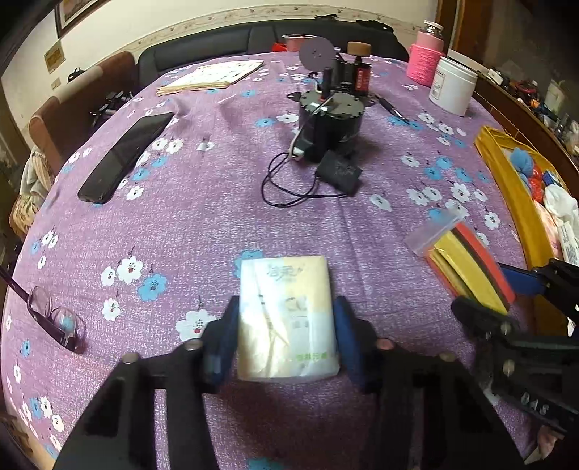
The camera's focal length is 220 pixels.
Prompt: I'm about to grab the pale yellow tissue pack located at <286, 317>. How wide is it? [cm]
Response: 4.6 centimeters

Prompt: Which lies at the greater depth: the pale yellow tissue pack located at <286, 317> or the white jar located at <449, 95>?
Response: the white jar

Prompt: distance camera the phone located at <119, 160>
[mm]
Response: 201 millimeters

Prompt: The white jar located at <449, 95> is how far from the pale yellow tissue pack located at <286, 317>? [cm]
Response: 46.9 centimeters

